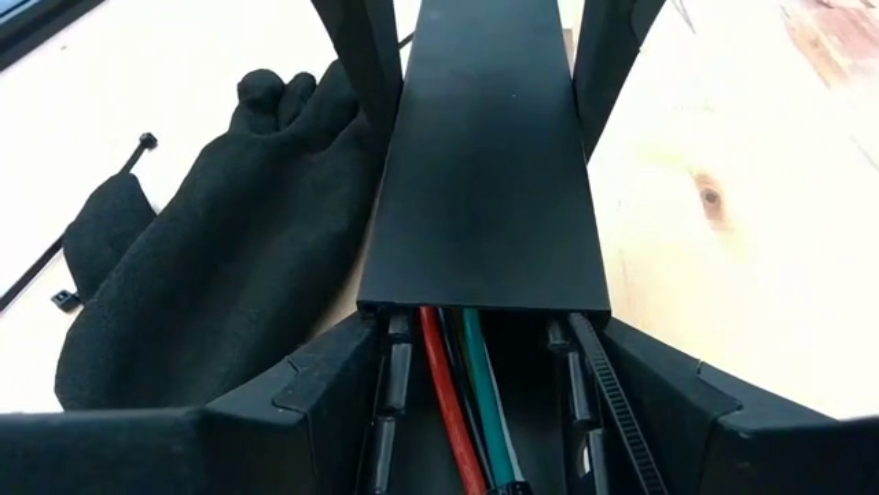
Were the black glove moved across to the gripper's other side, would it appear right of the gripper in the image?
yes
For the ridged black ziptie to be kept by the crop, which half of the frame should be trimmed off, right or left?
left
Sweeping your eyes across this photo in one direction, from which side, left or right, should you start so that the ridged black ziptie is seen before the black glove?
right
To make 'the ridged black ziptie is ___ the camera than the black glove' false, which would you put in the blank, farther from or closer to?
farther from
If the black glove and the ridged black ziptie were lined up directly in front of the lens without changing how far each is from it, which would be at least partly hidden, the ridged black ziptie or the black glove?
the black glove
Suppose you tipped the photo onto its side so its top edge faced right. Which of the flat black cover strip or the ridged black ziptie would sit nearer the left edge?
the ridged black ziptie
